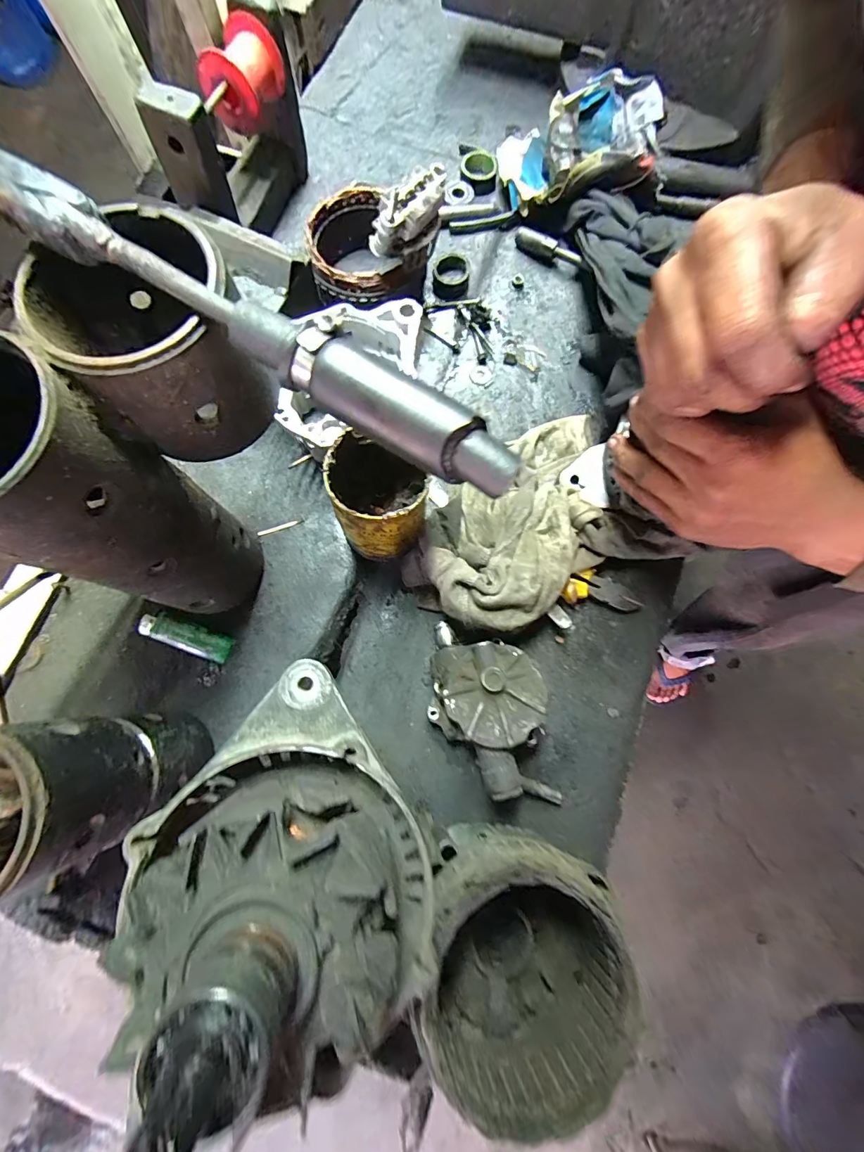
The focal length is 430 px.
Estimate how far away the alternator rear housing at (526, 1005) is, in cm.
27.6
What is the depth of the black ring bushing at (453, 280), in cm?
45.6
